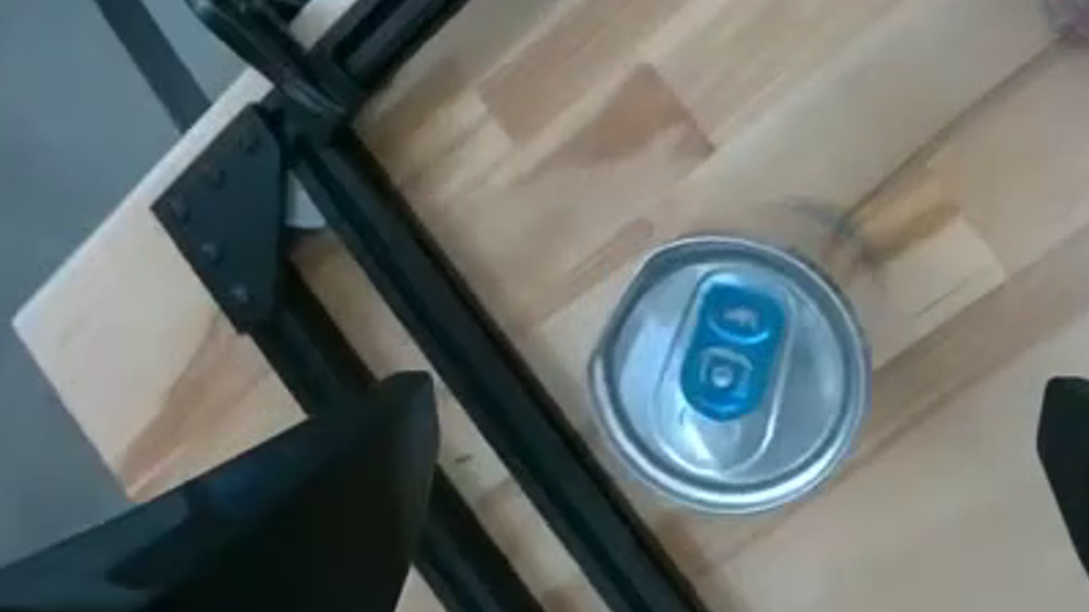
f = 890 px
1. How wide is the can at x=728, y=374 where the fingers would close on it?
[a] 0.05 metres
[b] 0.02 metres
[a]
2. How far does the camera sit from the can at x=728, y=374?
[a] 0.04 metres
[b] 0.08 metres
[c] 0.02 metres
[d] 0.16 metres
[d]
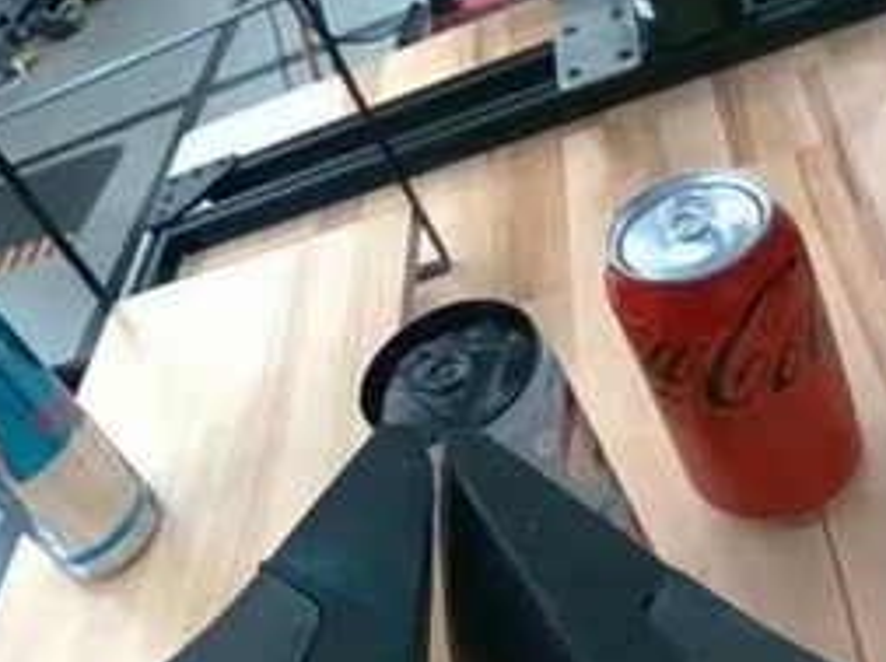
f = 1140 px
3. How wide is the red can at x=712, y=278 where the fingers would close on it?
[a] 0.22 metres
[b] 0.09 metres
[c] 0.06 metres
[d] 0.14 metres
[c]
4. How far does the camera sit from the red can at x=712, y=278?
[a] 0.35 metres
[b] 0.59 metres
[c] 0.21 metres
[a]
